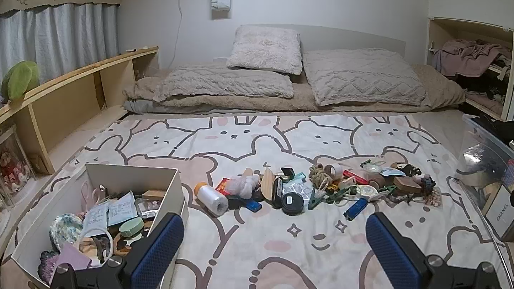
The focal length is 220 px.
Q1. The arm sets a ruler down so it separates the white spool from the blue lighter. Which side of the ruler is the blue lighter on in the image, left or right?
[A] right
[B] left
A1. [A]

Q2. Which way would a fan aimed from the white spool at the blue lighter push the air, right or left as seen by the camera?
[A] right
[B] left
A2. [A]

